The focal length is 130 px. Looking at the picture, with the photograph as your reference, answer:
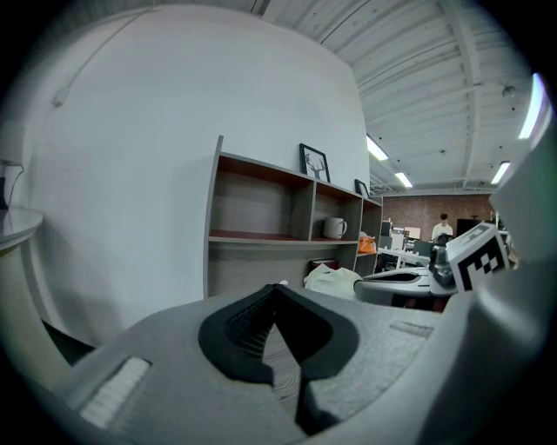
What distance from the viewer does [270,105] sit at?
46.8cm

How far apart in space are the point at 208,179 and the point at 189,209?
0.115 metres

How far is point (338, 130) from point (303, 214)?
0.623 meters

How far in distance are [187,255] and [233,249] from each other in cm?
15.8

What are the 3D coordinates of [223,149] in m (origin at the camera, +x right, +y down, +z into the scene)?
(-0.190, -0.250, 0.408)

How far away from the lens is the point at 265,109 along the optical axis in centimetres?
46.1

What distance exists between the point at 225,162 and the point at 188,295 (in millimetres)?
467

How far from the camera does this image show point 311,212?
422 mm

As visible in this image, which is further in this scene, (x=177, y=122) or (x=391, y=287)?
(x=177, y=122)

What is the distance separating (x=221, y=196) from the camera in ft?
1.370

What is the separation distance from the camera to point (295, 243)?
0.403 metres

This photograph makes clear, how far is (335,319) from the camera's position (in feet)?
0.181

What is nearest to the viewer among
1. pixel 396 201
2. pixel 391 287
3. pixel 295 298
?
pixel 295 298

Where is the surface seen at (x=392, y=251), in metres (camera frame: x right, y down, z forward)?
(2.207, 0.589, 2.033)

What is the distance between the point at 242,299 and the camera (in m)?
0.080

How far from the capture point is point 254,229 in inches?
18.85

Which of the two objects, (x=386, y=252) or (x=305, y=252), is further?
(x=386, y=252)

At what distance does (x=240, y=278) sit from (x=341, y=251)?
507 millimetres

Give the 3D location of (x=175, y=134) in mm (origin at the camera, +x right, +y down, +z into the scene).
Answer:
(-347, -296, 329)

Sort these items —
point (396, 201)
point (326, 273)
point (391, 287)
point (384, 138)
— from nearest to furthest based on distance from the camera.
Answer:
point (391, 287) < point (326, 273) < point (384, 138) < point (396, 201)

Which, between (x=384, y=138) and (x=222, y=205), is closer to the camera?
(x=222, y=205)

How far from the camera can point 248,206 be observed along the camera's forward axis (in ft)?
1.518

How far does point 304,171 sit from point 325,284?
44.5 cm
